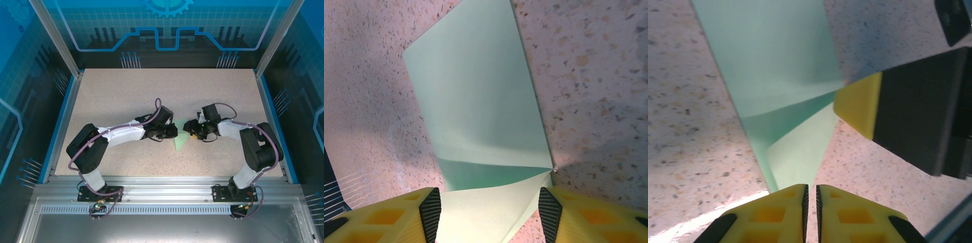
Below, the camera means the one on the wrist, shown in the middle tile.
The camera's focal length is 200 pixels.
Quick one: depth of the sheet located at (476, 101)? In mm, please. 114 mm
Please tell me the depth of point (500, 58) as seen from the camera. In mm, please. 95 mm
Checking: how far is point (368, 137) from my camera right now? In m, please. 0.265 m
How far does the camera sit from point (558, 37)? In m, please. 0.075 m
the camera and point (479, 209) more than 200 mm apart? no
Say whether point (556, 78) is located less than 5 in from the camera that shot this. yes
